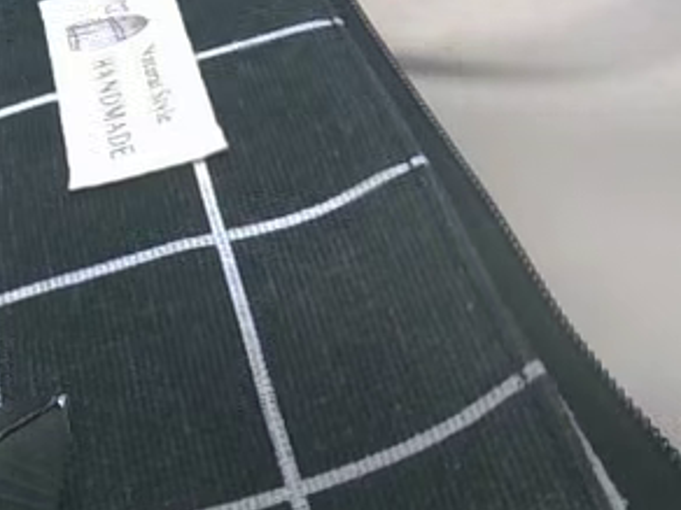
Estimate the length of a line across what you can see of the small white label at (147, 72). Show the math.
Real size ≈ 2.3 cm
Endpoints: (57, 95), (198, 60)
Size in the image = sqrt((198 - 57)^2 + (95 - 60)^2) = 145 px
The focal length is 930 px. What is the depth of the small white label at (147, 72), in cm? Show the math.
Distance from the camera = focal length * real size / size in the image = 930 * 2.3 / 145 = 14.8 cm
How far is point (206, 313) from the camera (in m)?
0.118
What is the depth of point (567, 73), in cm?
17.5
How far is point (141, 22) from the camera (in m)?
0.156
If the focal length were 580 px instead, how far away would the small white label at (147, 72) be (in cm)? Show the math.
Distance from the camera = focal length * real size / size in the image = 580 * 2.3 / 145 = 9.2 cm
